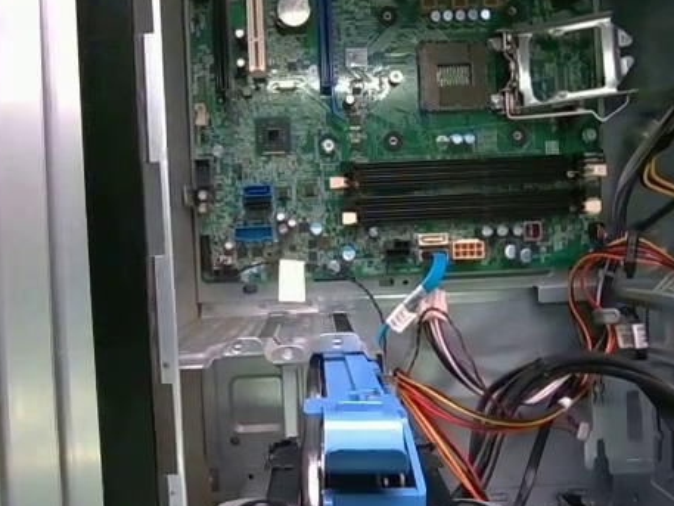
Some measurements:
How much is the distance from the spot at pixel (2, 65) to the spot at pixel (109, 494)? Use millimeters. Approximately 295 mm.
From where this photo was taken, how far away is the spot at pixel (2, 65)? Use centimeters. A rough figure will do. Approximately 36 cm.
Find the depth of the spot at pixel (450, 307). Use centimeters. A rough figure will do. Approximately 37 cm.
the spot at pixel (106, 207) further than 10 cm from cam Yes.
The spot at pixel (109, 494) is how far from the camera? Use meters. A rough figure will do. Approximately 0.20 m.
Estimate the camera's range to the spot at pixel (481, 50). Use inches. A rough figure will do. Approximately 14 in.
